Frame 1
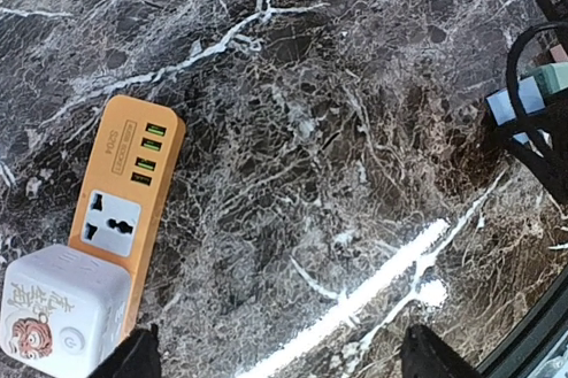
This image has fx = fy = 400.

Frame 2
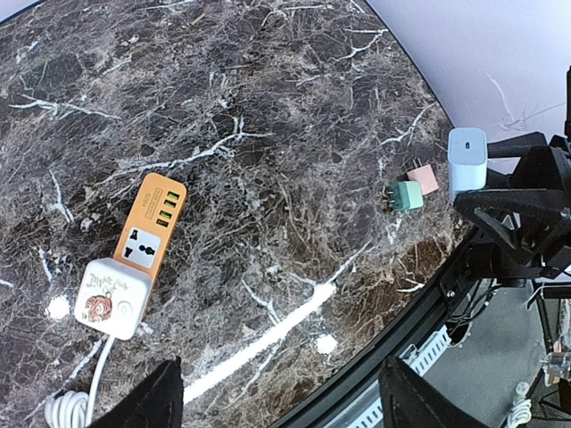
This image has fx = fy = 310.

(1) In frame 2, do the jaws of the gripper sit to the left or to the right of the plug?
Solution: left
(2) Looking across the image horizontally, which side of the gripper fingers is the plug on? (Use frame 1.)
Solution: left
